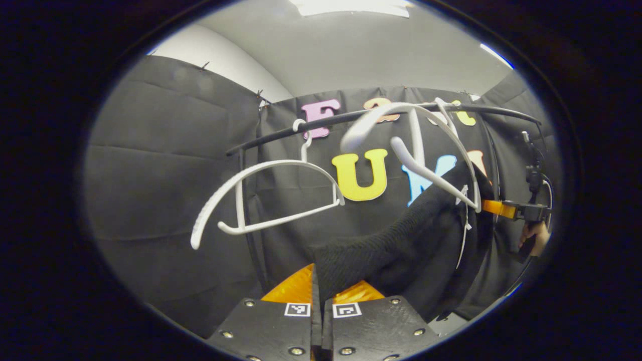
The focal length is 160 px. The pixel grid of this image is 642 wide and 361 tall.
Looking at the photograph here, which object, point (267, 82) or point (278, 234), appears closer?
point (278, 234)

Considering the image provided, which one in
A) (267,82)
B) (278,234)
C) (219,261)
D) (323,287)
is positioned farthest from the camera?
(267,82)

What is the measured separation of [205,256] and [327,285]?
0.856 meters

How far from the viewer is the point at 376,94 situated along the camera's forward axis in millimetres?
950

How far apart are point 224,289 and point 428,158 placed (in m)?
1.409

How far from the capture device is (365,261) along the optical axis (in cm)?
9.8

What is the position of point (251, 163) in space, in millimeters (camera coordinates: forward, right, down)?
(1009, -468, -159)

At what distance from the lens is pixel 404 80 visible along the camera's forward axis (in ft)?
5.849

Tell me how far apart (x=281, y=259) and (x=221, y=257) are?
367mm

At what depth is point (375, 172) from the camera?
32.21 inches

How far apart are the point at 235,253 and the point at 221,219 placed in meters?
0.250

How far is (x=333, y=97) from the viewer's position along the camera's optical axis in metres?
1.064

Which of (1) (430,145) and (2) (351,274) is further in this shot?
(1) (430,145)

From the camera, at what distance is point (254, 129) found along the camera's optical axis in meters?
1.114

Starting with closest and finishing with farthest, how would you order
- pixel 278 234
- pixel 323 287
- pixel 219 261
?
pixel 323 287
pixel 219 261
pixel 278 234

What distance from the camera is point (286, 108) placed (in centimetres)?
116.7

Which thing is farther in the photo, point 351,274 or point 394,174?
point 394,174

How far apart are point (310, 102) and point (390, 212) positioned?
1062 mm

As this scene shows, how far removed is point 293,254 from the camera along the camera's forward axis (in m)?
0.849

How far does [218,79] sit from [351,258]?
4.601 feet

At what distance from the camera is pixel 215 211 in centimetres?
73.3

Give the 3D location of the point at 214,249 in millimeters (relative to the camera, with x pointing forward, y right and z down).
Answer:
(649, -562, 400)

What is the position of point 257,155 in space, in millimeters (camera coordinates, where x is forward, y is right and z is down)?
(1077, -450, -234)
